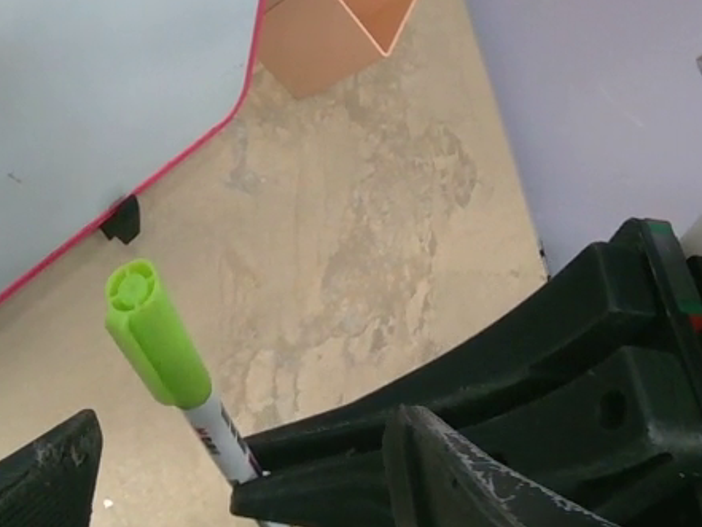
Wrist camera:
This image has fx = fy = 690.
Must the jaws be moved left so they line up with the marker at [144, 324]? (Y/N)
Y
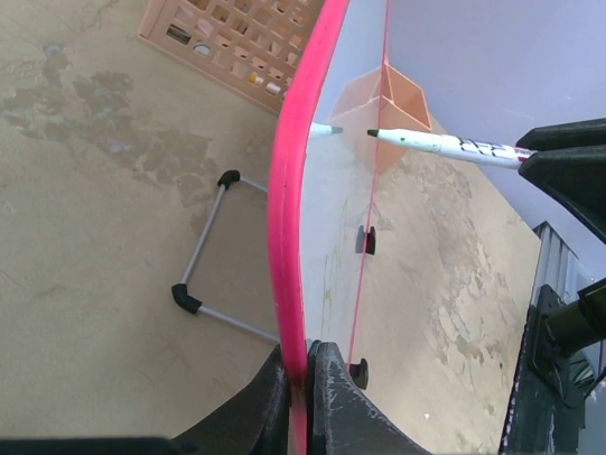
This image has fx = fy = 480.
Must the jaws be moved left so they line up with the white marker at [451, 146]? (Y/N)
N
